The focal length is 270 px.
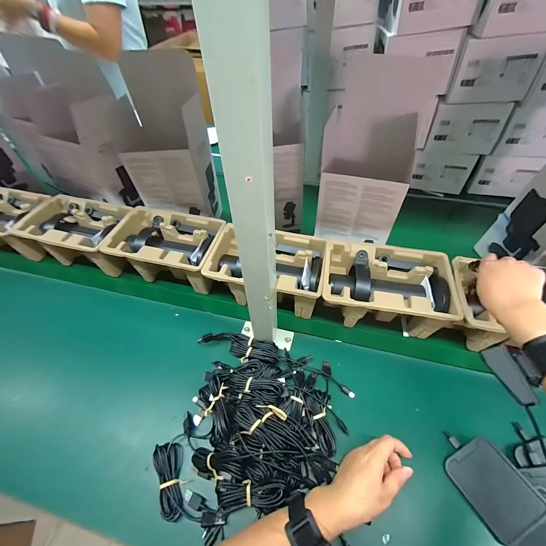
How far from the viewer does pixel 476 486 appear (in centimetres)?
37.0

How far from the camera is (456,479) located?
378 millimetres

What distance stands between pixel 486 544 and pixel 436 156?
758 mm

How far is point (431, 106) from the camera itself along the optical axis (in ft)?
2.060

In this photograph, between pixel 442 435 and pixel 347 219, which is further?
pixel 347 219

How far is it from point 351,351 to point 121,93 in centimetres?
69.2

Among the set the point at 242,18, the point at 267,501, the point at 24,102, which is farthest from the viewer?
the point at 24,102

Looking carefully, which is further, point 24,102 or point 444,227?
point 444,227

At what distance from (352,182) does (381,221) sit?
0.099 m

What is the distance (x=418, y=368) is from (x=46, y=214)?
2.754 feet

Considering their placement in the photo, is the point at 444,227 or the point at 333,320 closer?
the point at 333,320

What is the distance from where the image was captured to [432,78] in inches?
23.63

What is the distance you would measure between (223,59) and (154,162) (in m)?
0.428

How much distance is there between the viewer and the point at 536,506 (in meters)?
0.347

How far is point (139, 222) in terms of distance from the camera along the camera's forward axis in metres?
0.607

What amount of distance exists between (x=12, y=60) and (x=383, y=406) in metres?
1.199

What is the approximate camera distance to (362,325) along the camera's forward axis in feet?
1.826

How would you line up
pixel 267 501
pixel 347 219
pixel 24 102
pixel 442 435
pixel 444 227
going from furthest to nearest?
pixel 444 227 → pixel 24 102 → pixel 347 219 → pixel 442 435 → pixel 267 501

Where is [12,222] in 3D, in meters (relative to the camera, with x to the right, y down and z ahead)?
(-0.570, -0.110, 0.585)

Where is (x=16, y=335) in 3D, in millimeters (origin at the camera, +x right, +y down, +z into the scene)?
(-825, 202, 862)

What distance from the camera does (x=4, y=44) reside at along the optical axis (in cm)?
68.0

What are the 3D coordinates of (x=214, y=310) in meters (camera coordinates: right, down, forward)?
(-0.126, 0.082, 0.586)

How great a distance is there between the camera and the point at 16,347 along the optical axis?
2.927 ft
